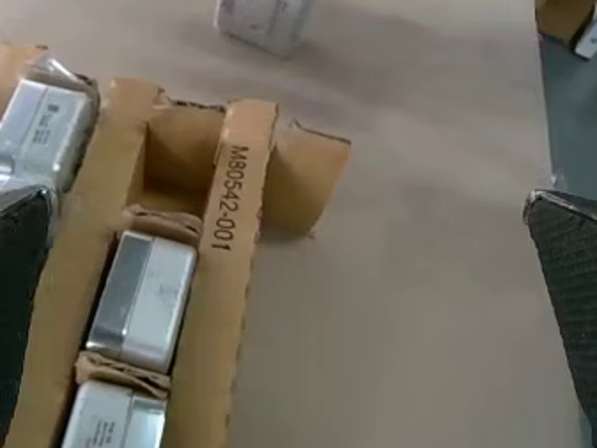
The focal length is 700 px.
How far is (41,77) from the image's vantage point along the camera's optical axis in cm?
21.1

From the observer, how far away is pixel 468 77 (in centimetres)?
32.7

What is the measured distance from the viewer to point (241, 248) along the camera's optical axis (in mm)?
206

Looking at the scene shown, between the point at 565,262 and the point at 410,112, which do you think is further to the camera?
the point at 410,112

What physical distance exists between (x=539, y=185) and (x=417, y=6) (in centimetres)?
11.0

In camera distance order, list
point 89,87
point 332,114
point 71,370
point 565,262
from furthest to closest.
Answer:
point 332,114 > point 89,87 > point 71,370 > point 565,262

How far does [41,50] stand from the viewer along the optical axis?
0.227 metres

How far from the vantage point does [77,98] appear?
20.9 cm

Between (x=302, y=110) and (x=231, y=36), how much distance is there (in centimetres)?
4.9

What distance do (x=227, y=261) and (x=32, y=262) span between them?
11.3 centimetres

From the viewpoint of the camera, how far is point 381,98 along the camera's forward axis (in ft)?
0.993

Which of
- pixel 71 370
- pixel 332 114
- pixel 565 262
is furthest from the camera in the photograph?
pixel 332 114

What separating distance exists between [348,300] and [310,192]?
0.038 metres

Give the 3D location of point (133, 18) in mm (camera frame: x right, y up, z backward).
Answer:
(-70, 88, -290)

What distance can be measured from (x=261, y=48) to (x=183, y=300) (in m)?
0.151

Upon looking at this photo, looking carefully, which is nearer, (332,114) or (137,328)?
(137,328)

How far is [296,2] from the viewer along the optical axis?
0.280 meters

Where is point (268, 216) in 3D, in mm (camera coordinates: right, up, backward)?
(-11, 3, -248)

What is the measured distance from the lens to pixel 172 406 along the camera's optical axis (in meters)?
0.175

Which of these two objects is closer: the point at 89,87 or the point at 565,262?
the point at 565,262

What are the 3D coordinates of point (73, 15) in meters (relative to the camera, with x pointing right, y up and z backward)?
(-0.094, 0.088, -0.281)

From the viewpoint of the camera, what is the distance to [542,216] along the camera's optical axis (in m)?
0.099
